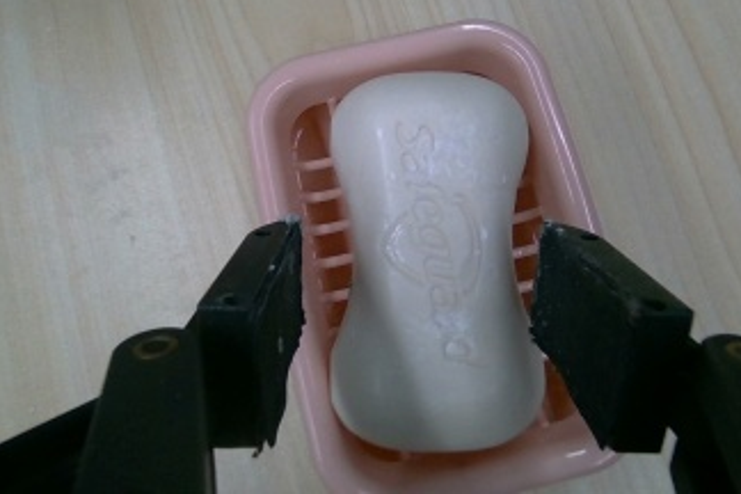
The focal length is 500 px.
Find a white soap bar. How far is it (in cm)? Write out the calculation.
Position in the image: (435, 360)
Edges: (437, 74), (437, 451)
Apparent size = 451 - 74 = 377 px
Real size: about 8.8 cm
Distance = focal length * real size / apparent size = 500 * 8.8 / 377 = 11.7 cm
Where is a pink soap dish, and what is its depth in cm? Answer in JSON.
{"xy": [554, 453], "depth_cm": 12.0}
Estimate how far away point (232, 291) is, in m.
0.071
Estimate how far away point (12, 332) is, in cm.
15.8
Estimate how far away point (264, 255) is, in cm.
8.3
